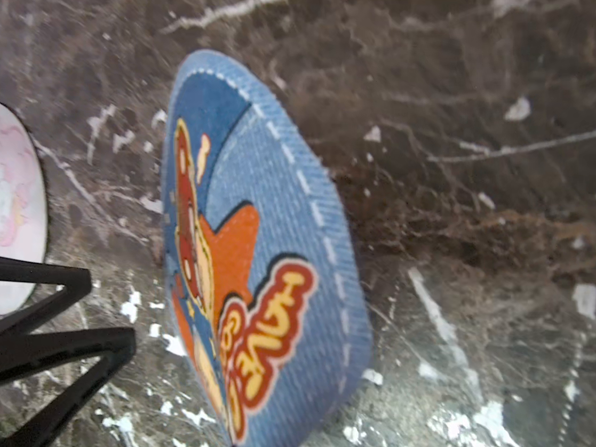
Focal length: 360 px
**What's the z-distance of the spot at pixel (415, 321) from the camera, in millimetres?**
166 mm

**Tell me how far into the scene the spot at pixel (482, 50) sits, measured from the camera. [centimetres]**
15.0 cm

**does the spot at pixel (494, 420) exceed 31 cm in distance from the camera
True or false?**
false

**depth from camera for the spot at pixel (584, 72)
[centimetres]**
14.0 cm

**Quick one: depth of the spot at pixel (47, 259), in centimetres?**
26.4 cm

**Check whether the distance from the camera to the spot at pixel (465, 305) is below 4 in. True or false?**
false

